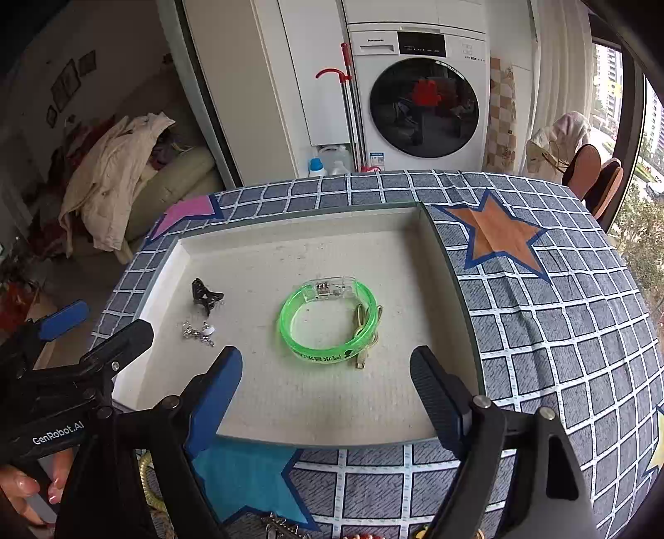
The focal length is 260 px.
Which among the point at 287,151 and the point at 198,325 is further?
the point at 287,151

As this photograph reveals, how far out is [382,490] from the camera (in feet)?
0.394

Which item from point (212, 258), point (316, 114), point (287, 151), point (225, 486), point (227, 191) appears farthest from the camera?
point (316, 114)

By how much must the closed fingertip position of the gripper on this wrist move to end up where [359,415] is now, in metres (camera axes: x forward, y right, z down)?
(0.027, 0.022, 0.053)

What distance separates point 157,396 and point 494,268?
34.2 centimetres

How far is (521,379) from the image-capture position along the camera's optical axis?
5.63 inches

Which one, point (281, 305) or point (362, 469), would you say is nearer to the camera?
point (362, 469)

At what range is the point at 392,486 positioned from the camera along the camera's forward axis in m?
0.121

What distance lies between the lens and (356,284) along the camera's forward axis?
0.668 ft

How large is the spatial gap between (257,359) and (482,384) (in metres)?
0.165

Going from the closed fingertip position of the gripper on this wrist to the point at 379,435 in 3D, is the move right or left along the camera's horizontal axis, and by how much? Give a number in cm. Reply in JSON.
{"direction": "right", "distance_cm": 3.5}

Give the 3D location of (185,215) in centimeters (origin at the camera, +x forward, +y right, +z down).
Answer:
(38.6, -24.4, -11.8)

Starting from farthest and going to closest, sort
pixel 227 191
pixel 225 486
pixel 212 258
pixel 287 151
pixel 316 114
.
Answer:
pixel 316 114 > pixel 287 151 > pixel 227 191 > pixel 212 258 > pixel 225 486

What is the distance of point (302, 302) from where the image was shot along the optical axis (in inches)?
8.59

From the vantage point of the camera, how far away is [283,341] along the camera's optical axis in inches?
7.96

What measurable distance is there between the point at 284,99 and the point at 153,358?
965 mm

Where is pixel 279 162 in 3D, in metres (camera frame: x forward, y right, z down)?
(0.938, -0.183, -0.486)

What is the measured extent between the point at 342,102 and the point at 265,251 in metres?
1.052

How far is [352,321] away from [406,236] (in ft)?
0.377

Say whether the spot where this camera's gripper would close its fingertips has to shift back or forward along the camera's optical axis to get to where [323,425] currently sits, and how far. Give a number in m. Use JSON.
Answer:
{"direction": "forward", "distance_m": 0.026}

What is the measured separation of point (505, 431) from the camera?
0.169ft

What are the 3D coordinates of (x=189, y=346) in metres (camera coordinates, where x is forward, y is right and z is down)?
(0.211, -0.128, 0.060)

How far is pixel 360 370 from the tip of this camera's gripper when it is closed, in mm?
60

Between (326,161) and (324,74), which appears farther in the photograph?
(326,161)

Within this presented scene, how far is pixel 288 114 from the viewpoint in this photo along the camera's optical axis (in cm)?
83.2

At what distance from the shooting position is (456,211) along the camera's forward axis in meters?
0.273

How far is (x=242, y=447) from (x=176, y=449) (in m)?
0.129
